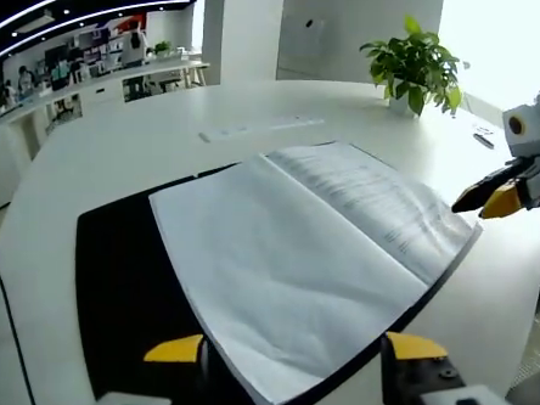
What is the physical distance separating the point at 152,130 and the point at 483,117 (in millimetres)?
2458

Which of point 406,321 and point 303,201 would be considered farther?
point 303,201

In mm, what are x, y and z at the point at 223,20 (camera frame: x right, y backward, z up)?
(-538, -2179, 1927)

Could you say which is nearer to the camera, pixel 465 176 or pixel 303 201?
pixel 303 201

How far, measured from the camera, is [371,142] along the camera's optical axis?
513 mm

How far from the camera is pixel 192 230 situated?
0.883 ft

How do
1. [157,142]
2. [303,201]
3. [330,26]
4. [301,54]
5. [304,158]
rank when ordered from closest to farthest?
[303,201] < [304,158] < [157,142] < [330,26] < [301,54]

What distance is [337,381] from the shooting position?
145 mm

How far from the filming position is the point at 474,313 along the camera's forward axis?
179mm

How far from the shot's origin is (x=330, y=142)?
492mm

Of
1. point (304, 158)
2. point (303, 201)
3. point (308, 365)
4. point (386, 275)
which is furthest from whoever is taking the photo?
point (304, 158)

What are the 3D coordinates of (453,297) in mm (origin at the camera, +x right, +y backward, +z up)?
(184, -198, -94)

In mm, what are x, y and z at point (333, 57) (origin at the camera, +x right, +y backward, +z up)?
(744, -2758, 1816)

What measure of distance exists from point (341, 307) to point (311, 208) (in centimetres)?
13.0

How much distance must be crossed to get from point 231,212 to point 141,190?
15.0 cm

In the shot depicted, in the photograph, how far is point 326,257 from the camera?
0.238 m

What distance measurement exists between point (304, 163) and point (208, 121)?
12.37 inches

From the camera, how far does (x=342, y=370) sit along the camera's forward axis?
0.151m

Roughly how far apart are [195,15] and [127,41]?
2838 mm

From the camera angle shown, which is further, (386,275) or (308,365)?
(386,275)

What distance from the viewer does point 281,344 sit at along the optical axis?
0.168 metres

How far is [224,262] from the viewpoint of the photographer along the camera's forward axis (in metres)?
0.235

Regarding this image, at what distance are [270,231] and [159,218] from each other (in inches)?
5.26
